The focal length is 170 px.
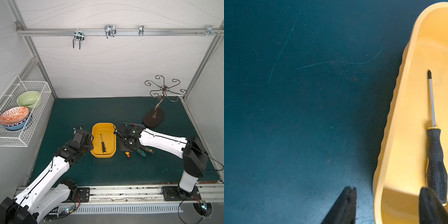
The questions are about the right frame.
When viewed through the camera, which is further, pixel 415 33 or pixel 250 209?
pixel 250 209

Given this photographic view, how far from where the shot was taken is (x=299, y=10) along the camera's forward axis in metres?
0.227

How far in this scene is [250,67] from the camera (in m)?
0.221

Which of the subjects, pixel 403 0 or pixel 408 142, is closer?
pixel 408 142

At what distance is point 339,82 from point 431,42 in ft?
0.445

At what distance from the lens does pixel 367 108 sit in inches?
8.39

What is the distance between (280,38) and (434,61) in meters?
0.195

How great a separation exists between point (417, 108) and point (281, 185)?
0.172 m

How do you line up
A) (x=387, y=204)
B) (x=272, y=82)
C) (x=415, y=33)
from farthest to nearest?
(x=272, y=82) → (x=387, y=204) → (x=415, y=33)

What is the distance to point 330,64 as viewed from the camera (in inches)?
8.64

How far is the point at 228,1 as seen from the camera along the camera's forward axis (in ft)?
0.751

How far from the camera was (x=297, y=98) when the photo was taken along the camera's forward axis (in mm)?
217

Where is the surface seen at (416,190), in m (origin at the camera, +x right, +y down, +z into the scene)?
(0.097, 0.090, 0.199)

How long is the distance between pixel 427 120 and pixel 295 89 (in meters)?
0.164

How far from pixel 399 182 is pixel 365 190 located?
0.134ft

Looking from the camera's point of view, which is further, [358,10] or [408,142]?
[358,10]

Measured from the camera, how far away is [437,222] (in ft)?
0.211

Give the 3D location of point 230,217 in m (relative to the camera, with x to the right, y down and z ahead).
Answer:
(-0.093, 0.092, 0.207)

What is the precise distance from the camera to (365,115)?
0.213m

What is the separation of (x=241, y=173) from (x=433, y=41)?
10.37 inches

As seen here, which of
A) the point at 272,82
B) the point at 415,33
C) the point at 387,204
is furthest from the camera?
the point at 272,82

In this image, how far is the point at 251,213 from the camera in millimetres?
207

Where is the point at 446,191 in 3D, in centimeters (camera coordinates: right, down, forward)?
(12.3, 8.7, 17.8)
